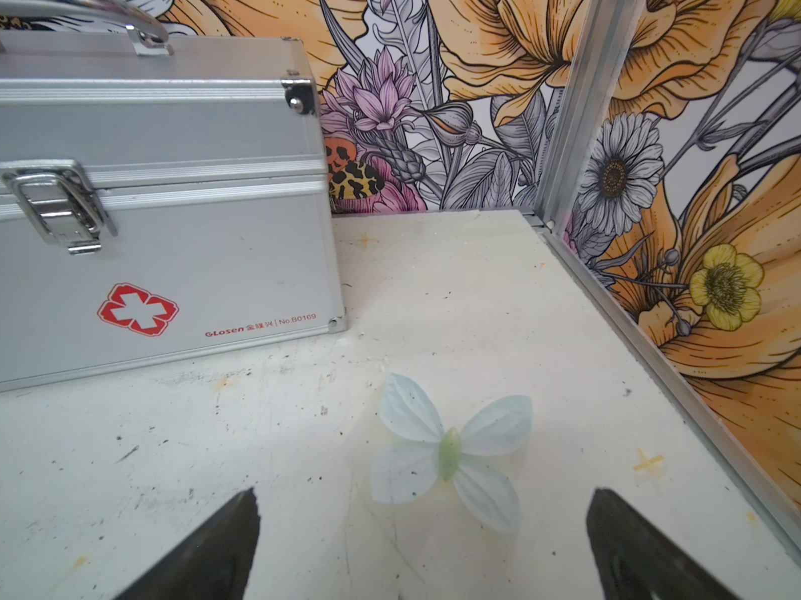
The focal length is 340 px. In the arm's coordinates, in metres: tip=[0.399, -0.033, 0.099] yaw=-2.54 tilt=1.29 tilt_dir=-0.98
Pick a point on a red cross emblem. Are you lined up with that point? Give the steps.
Red cross emblem: at (131, 309)
Spot straight below the gripper: (413, 589)
Error right in the picture: about -0.177 m
Error up in the picture: about 0.123 m
Picture right, in the arm's axes = (cos(yaw), sin(yaw)) = (cos(-2.54), sin(-2.54)) = (-0.824, -0.566)
Picture up, in the arm's axes = (-sin(yaw), cos(yaw)) = (0.566, -0.824)
Move = error right * picture right + error up * picture up = -0.177 * (-0.824, -0.566) + 0.123 * (0.566, -0.824) = (0.215, -0.001) m
Goal = tip + move = (0.399, -0.033) + (0.215, -0.001) = (0.614, -0.034) m
Length of the move = sqrt(0.215^2 + (-0.001)^2) = 0.215 m
Lined up (within 0.02 m)? 0.215 >= 0.02, so no
